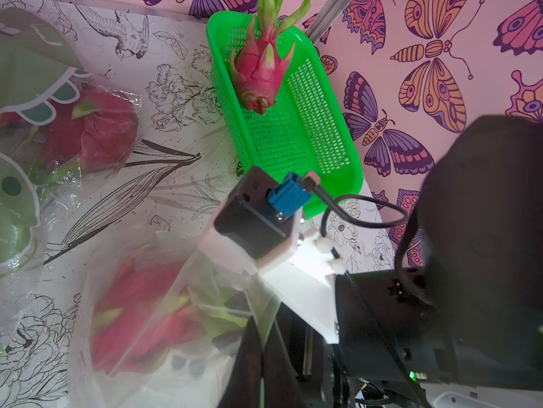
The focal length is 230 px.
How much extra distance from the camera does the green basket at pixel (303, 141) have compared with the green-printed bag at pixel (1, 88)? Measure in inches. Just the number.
14.1
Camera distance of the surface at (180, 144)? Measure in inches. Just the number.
15.8
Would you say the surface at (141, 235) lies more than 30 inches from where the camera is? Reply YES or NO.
NO
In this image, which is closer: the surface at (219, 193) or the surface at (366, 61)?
surface at (219, 193)
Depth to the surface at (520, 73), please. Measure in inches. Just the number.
16.8
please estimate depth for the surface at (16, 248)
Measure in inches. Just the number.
8.5
